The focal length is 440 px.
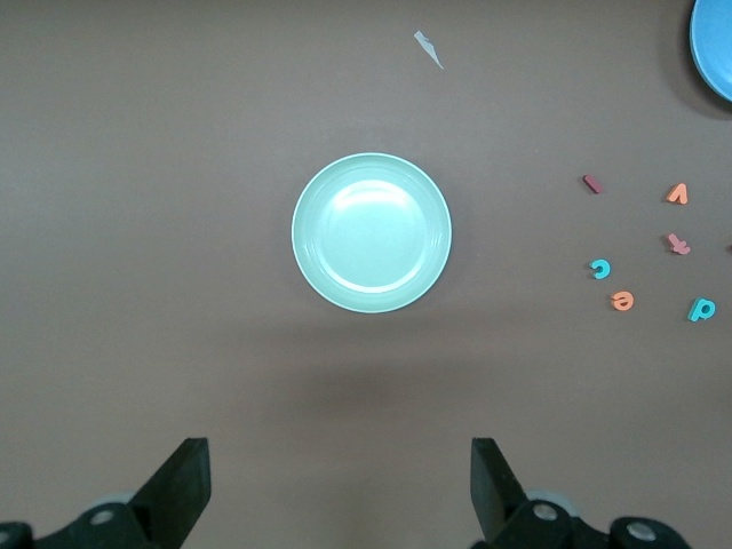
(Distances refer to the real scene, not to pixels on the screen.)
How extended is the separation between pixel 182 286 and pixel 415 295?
0.307 m

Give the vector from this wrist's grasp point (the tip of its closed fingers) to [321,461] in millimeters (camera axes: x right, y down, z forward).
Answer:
(-55, 189, 445)

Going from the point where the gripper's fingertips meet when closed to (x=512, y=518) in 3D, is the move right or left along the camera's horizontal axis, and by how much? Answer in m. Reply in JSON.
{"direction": "right", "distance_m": 0.045}

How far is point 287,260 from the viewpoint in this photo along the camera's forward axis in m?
0.577

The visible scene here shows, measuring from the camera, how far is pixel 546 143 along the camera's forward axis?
551 mm

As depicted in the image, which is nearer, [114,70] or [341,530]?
[114,70]

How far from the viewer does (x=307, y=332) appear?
0.588m

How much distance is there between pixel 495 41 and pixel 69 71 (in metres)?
0.534

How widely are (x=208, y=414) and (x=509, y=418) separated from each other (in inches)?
16.10

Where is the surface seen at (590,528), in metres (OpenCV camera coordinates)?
(0.054, 0.061, 0.107)

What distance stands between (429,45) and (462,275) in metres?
0.287

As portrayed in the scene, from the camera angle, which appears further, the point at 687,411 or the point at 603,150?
the point at 687,411

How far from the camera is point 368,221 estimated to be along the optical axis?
1.846ft

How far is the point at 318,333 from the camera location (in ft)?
1.928

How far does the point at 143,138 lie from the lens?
563 millimetres

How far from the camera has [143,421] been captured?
60.9cm

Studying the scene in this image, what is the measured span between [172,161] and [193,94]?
0.292 ft

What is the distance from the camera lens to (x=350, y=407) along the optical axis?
0.598 m

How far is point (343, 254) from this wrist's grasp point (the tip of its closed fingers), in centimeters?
41.5

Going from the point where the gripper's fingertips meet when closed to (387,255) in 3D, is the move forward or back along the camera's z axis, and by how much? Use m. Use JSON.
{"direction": "forward", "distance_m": 0.403}

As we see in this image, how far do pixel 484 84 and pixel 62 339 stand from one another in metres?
0.648

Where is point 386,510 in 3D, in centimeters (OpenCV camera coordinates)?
(2.3, 32.3, 61.5)

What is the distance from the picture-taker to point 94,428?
2.009ft

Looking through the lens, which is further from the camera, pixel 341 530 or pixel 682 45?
pixel 341 530

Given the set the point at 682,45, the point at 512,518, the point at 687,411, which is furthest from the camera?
the point at 687,411

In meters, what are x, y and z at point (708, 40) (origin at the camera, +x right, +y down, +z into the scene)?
(0.401, -0.283, 0.522)

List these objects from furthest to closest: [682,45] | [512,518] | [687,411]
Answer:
[687,411] → [682,45] → [512,518]
